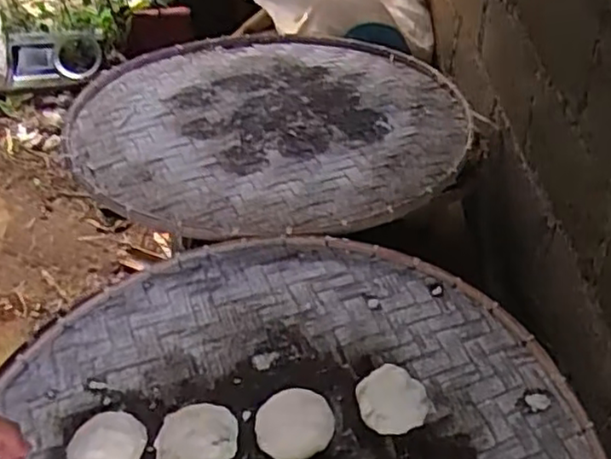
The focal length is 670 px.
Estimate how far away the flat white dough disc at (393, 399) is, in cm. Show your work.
Endpoints: (356, 401), (430, 401)
Actual size ~ 8.6 cm
Size in the image = 430 - 356 = 74 px
Depth = focal length * actual size / size in the image = 670 * 8.6 / 74 = 77.9 cm
